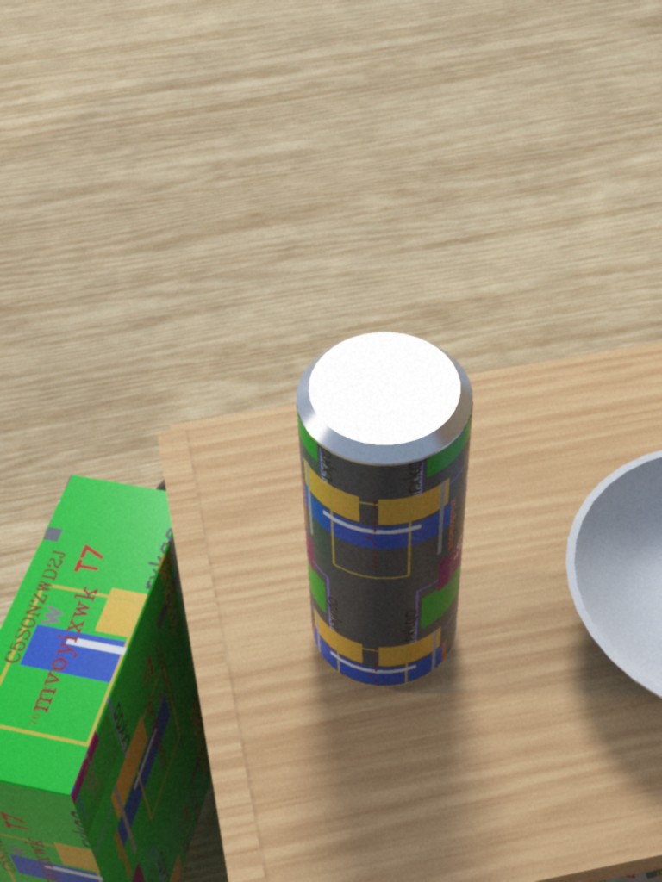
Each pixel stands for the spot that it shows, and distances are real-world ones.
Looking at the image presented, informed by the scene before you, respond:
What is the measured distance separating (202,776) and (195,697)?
0.235ft

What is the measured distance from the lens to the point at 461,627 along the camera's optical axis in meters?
0.516

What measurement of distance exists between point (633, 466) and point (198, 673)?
0.592 ft

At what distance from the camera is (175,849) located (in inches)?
29.17

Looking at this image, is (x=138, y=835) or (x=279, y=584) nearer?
(x=279, y=584)

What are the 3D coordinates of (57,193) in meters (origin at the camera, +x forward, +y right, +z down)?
(2.099, -0.414, -0.375)

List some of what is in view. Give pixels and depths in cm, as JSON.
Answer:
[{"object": "can", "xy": [384, 503], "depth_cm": 41.4}]

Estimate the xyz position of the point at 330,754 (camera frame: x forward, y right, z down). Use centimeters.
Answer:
(48.4, 0.0, 10.9)

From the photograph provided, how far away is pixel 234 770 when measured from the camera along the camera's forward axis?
48.0 cm

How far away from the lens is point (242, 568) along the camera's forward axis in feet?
1.758

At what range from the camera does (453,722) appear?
490 millimetres

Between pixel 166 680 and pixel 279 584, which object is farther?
pixel 166 680

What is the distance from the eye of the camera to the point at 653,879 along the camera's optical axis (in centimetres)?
72.3

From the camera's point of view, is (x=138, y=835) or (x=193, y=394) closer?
(x=138, y=835)

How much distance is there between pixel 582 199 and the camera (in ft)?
6.745

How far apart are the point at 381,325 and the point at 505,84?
583 millimetres

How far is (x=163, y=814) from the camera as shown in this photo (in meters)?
0.703

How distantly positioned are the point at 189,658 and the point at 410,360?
32.8cm
